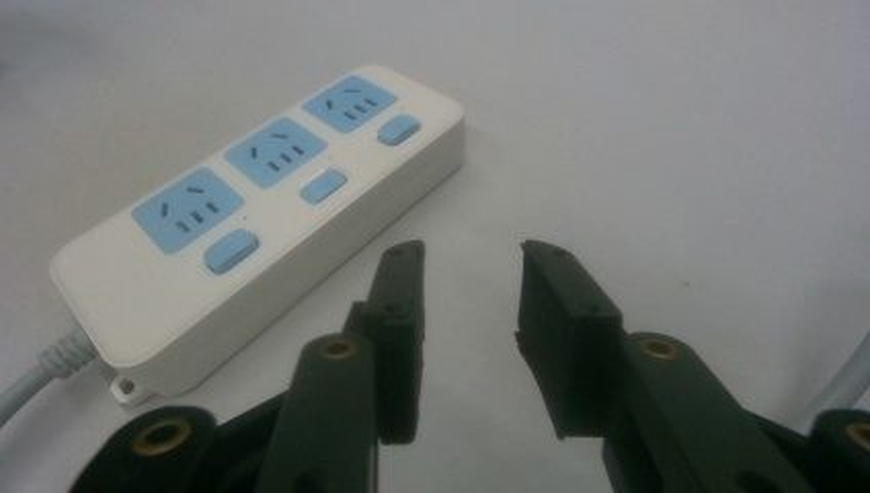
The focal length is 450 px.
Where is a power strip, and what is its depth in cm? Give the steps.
Location: (193, 266)
Edge pixels: (92, 338), (461, 112)
Size in the image = √((461 − 92)² + (338 − 112)²) = 433 px
Actual size ≈ 16.2 cm
Depth = focal length × actual size / size in the image = 450 × 16.2 / 433 = 16.8 cm
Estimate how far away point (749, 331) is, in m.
0.162
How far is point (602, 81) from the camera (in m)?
0.255
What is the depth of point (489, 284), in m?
0.181
